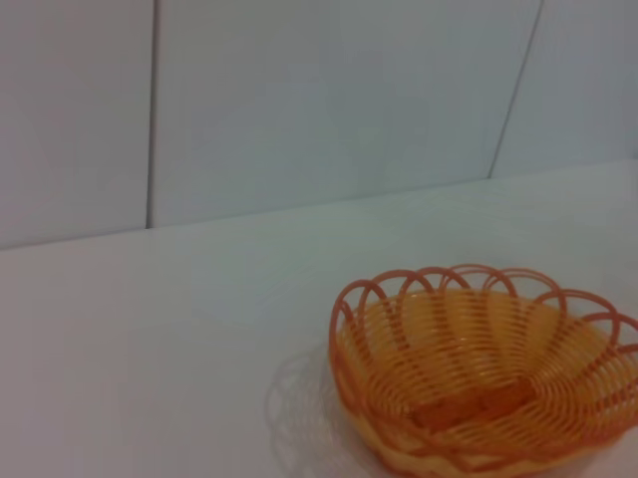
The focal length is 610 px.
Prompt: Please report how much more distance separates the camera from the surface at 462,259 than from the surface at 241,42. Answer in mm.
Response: 78 millimetres, approximately.

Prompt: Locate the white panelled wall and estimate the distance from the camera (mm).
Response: 319,101, 475 millimetres

